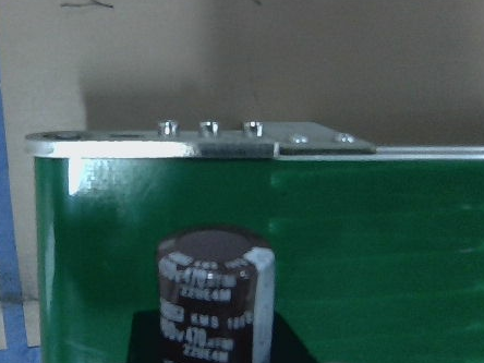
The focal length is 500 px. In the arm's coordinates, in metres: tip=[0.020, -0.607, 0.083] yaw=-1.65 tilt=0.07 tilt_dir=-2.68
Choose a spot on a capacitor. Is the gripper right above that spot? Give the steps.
Capacitor: pixel (216, 270)
Going straight down, the gripper lands at: (208, 341)
Error right in the image ≈ -0.002 m
Error up in the image ≈ 0.036 m
Image right, in the arm's axes = (cos(yaw), sin(yaw)) = (cos(-1.65), sin(-1.65)) = (-0.079, -0.997)
Image up, in the arm's axes = (-sin(yaw), cos(yaw)) = (0.997, -0.079)
Move = error right × image right + error up × image up = -0.002 × (-0.079, -0.997) + 0.036 × (0.997, -0.079) = (0.036, -0.001) m
Target = tip + move = (0.020, -0.607) + (0.036, -0.001) = (0.056, -0.608) m
Distance to move = √(0.036² + (-0.001)²) = 0.036 m
Lined up (within 0.02 m)? 0.036 ≥ 0.02, so no
